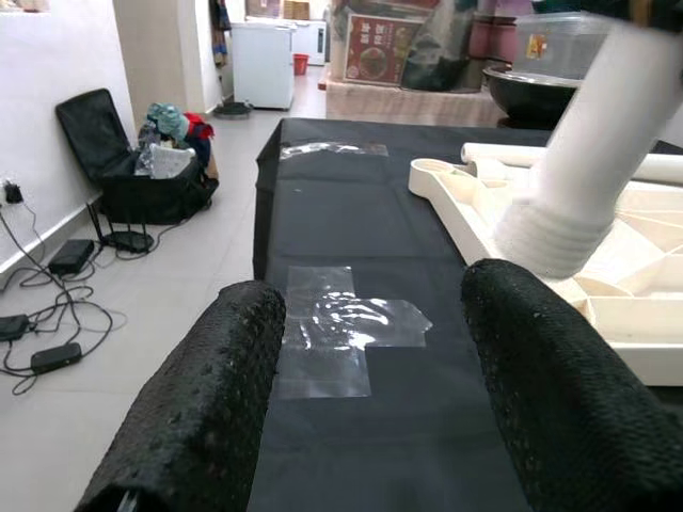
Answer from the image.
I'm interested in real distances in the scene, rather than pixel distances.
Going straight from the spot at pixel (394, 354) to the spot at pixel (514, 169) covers 303 mm.
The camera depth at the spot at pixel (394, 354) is 282 mm.
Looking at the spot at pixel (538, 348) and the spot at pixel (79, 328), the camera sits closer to the spot at pixel (538, 348).
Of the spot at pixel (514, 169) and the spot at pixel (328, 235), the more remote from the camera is the spot at pixel (514, 169).
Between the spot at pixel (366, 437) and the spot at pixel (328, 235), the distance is 225 mm.
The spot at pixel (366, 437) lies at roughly 224 mm from the camera.
